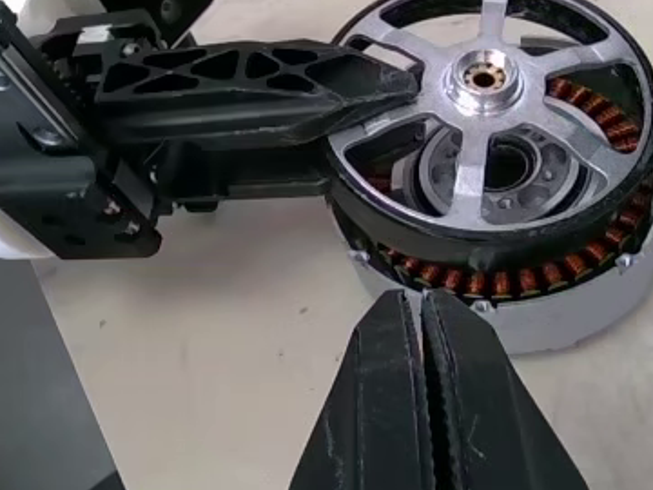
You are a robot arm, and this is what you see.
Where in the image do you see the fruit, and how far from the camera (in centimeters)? No fruit visible.
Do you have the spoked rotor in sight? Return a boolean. True
